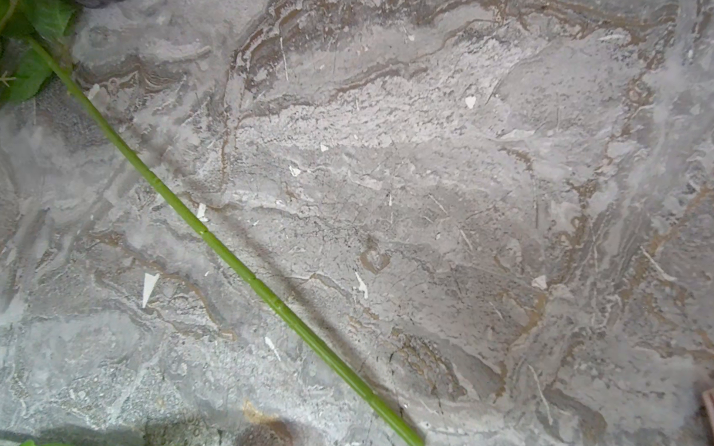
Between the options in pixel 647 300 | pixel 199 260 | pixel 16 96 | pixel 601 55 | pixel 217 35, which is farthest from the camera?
pixel 16 96

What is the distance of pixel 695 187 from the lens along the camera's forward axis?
0.161 m

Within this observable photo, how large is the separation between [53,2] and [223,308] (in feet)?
0.753

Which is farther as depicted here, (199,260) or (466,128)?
(199,260)

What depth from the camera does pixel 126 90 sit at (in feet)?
0.857

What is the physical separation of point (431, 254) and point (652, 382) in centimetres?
10.1

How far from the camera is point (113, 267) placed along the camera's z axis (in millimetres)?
236

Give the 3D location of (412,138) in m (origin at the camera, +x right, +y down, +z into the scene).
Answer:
(0.028, -0.039, 0.201)

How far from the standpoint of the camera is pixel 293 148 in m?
0.218

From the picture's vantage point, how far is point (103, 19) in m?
0.281

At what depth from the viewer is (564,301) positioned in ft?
0.545

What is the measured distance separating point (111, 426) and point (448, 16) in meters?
0.274

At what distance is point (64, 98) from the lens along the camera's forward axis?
27.6 centimetres

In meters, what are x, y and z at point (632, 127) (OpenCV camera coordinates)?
(0.122, -0.039, 0.173)

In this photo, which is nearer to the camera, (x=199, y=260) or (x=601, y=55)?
(x=601, y=55)

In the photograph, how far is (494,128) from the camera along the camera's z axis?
19.0cm

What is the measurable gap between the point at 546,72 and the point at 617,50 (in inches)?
1.22

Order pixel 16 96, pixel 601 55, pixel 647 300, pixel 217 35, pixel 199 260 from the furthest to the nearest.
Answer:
pixel 16 96, pixel 217 35, pixel 199 260, pixel 601 55, pixel 647 300

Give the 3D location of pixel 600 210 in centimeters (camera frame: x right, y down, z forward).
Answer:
(10.7, -0.4, 16.9)

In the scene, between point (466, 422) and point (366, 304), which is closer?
point (466, 422)

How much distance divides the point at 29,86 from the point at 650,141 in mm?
375

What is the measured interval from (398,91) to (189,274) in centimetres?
14.7

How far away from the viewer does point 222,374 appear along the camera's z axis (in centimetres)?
20.3
